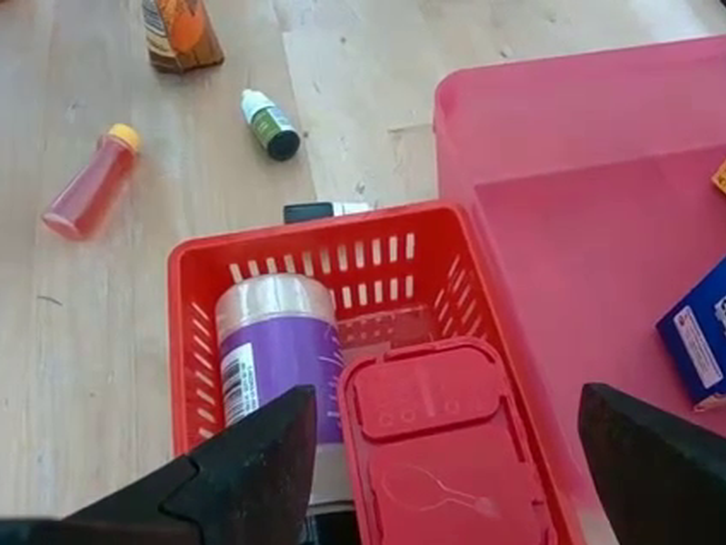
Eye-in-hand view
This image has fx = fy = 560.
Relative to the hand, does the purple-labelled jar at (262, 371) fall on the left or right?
left
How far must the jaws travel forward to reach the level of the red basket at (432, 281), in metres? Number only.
0.13
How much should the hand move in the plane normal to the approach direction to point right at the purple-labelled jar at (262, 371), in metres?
left by 0.06, down by 0.03
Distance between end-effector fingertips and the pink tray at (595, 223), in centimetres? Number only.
21
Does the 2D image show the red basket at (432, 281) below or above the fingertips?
above
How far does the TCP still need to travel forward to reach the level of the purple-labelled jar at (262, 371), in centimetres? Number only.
8
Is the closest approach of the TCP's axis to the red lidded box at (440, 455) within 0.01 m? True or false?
false
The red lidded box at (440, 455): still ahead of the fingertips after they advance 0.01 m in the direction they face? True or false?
true
